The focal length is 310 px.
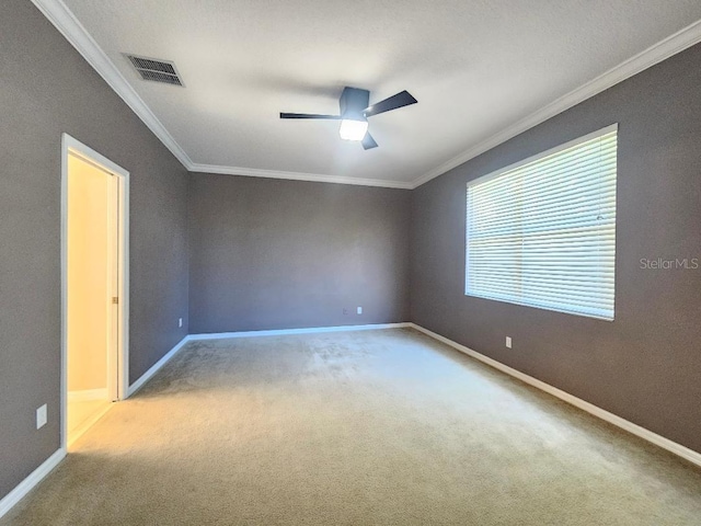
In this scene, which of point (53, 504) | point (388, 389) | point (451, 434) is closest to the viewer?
point (53, 504)

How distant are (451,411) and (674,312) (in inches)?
68.2

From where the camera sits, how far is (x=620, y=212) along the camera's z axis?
248 centimetres

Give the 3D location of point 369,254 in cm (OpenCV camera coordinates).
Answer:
(36, -16, 590)

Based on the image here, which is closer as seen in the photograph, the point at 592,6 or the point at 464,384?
the point at 592,6

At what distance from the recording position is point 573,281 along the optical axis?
287 centimetres

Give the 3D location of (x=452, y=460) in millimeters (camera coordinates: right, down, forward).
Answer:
(659, 1271, 2004)

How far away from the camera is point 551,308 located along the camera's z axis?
3096 millimetres

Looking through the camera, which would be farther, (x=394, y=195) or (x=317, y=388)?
(x=394, y=195)

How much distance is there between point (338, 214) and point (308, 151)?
157 cm

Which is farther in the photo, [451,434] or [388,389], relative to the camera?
[388,389]

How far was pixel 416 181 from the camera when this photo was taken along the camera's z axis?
5.83 m

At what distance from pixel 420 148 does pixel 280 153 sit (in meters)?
1.95

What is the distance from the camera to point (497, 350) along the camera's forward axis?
378cm

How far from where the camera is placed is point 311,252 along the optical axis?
18.4 ft

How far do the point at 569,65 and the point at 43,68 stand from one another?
3.53 meters

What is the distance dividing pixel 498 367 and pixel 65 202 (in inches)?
170

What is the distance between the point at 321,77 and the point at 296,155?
6.53ft

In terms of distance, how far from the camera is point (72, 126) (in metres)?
2.09

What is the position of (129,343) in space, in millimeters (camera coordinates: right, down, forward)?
(-2097, 765, 2961)

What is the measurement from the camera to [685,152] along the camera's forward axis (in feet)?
6.86

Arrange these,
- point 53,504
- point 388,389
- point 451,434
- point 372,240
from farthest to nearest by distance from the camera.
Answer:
point 372,240
point 388,389
point 451,434
point 53,504

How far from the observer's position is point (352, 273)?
581cm
